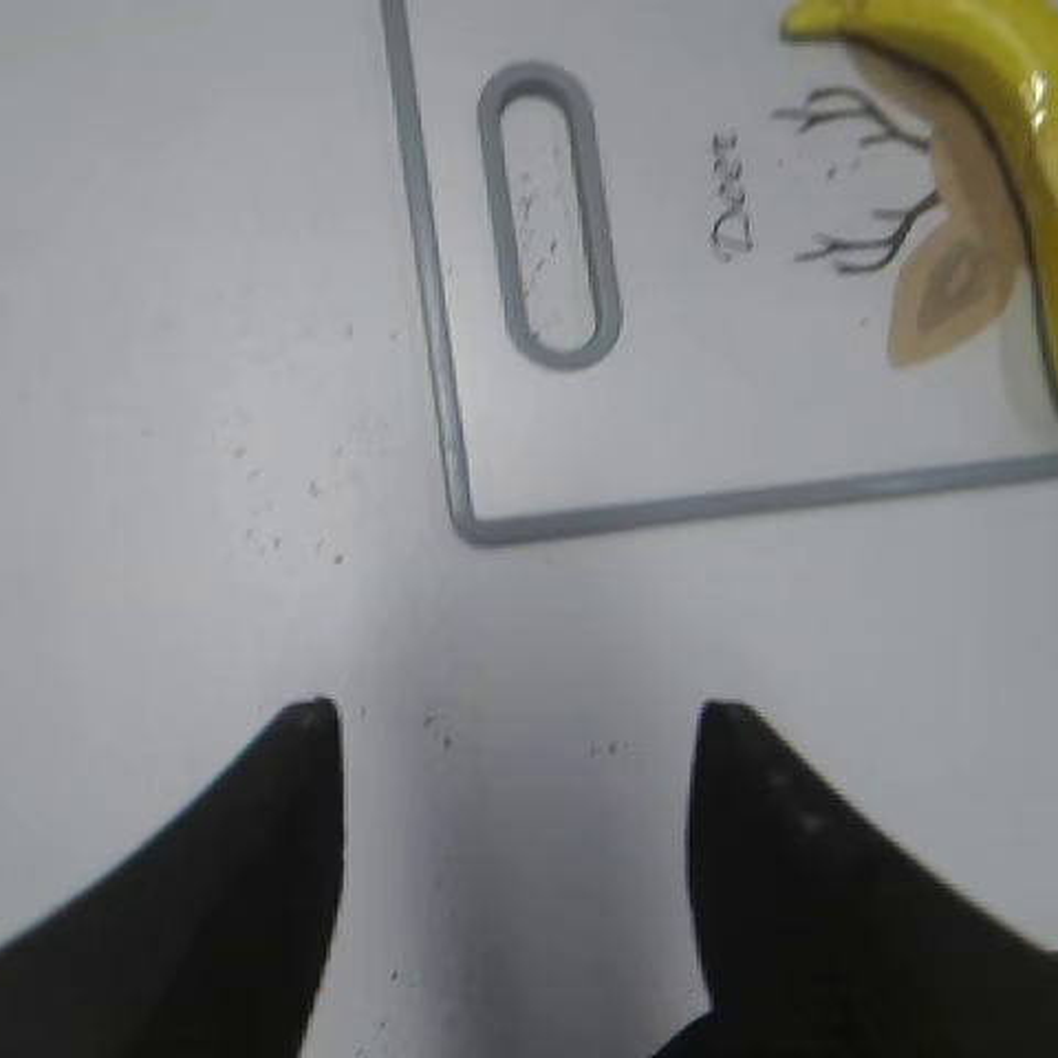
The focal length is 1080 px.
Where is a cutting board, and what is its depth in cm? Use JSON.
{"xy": [726, 287], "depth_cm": 36.0}
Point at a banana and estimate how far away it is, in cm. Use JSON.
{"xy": [1015, 56], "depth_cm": 33.7}
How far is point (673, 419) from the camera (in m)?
0.357
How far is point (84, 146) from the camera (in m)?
0.361
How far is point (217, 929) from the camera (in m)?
0.091
